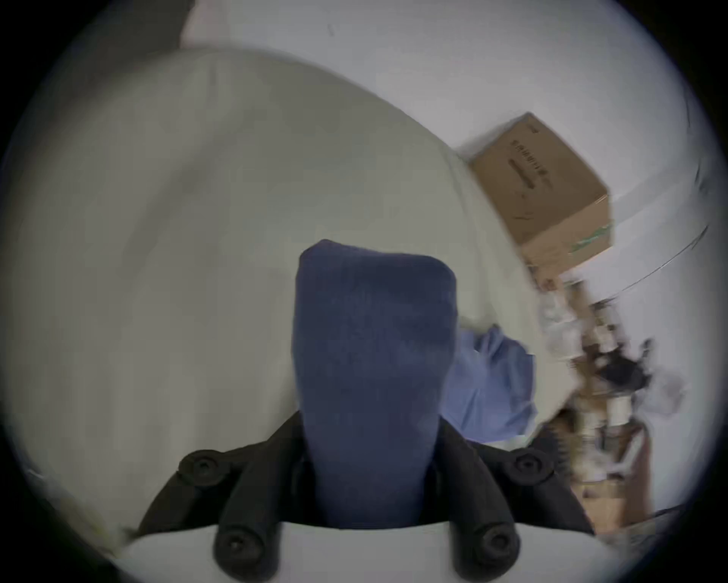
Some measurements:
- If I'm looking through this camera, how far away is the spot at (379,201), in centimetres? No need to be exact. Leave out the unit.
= 30
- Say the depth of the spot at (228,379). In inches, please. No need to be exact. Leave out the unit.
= 5
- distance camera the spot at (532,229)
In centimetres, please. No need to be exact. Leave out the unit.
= 67
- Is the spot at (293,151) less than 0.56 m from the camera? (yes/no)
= Yes.
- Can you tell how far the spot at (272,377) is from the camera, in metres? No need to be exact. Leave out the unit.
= 0.15
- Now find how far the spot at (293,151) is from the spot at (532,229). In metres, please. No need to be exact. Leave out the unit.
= 0.87
